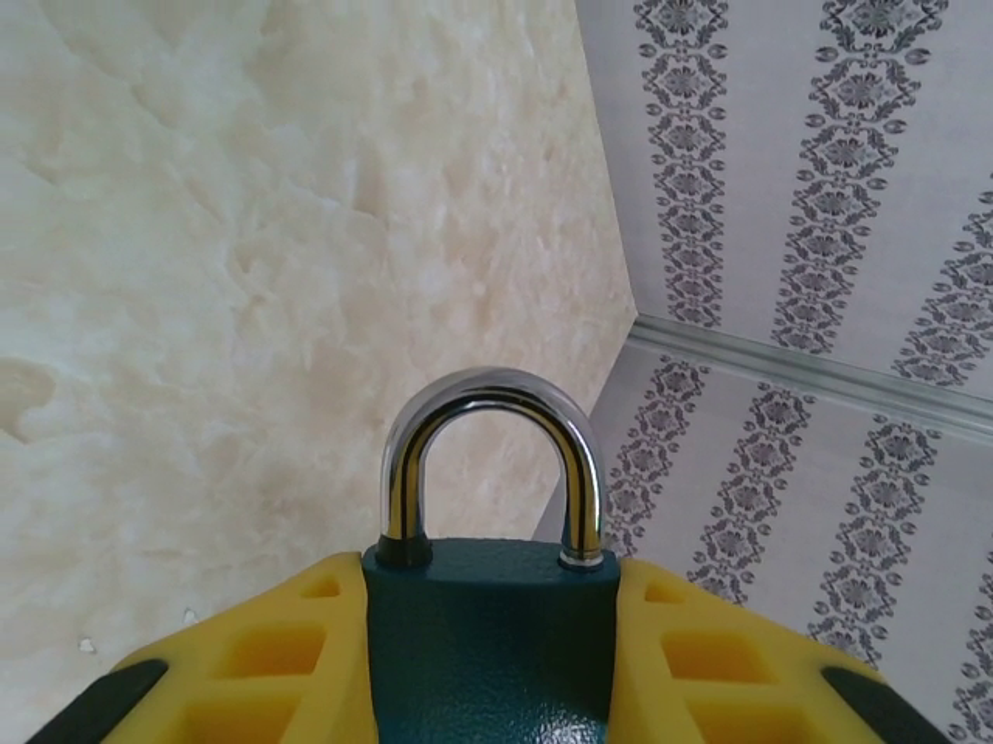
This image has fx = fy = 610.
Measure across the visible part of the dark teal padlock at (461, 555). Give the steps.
True size ≈ 3.7 cm
Endpoints: (365, 555), (613, 555)
Apparent size = 613 - 365 = 248 px
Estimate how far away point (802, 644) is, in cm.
6.9
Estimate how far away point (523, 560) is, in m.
0.087
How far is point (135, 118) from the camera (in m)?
0.223
